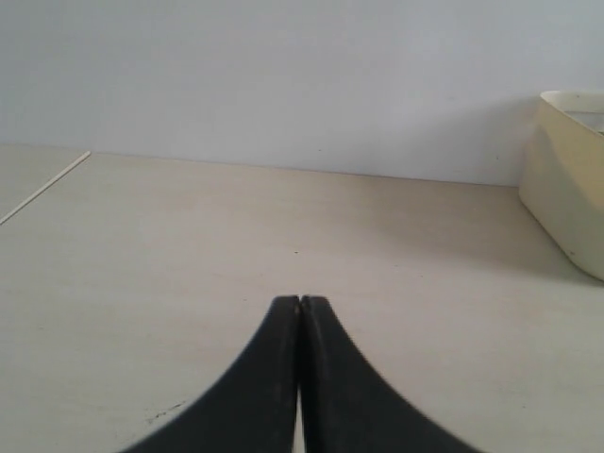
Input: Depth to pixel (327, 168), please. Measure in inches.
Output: 27.8 inches
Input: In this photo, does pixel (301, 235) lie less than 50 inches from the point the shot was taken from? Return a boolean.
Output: True
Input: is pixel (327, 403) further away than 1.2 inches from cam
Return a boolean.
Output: True
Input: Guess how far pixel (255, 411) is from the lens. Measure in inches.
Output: 2.7 inches
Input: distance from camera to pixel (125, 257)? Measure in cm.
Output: 48.6 centimeters
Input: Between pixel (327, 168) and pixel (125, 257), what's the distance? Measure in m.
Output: 0.332 meters
